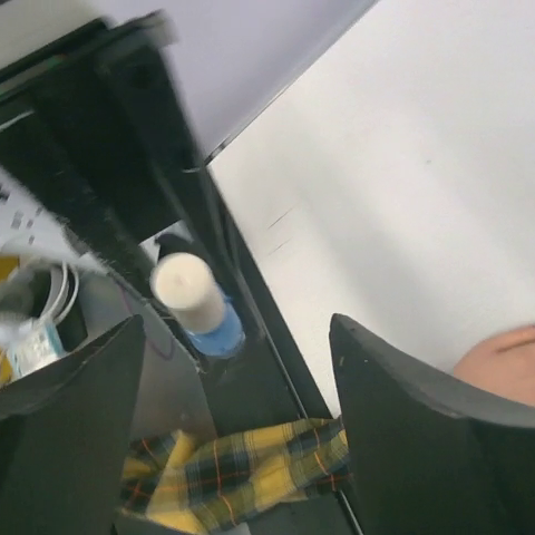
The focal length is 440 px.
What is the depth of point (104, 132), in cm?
16.3
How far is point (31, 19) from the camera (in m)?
0.140
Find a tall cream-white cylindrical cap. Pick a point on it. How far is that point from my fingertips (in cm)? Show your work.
Where the fingertips would meet: at (237, 324), depth ≈ 14.9 cm
Tall cream-white cylindrical cap: at (184, 284), depth ≈ 11.1 cm
Ahead = object depth - fingertip depth = 11.1 - 14.9 = -3.8 cm
Right of the fingertips ≈ -1.3 cm
Down from the fingertips ≈ -1.5 cm
Straight-line distance = sqrt(ahead^2 + right^2 + down^2) = sqrt((-3.8)^2 + (-1.3)^2 + (-1.5)^2) = 4.3 cm
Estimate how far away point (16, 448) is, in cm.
6.4
